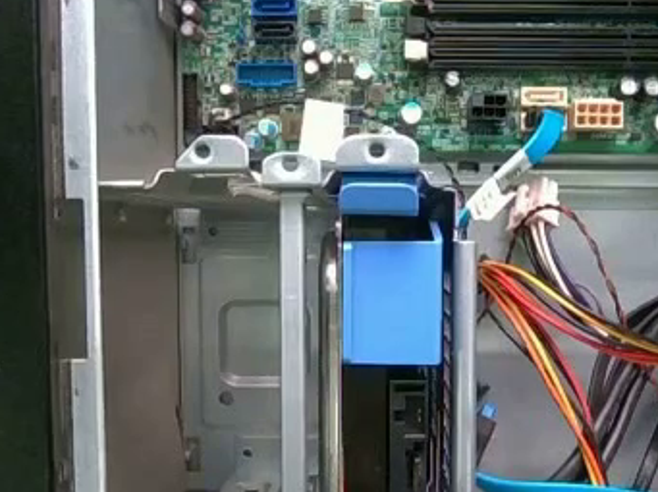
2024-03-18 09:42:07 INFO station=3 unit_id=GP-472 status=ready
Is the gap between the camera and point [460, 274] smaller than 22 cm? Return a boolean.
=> true
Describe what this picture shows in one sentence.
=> The inside of a computer case, with a green circuit board along the top, a metal bay holding a blue plastic part in the middle, and bundles of coloured cables on the right.
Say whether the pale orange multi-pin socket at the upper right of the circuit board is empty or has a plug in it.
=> It's empty.
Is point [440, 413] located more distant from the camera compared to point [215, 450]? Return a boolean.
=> false
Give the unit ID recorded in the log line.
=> GP-472
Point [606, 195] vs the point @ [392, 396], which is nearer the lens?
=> the point @ [392, 396]
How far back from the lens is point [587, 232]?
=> 30.6 cm
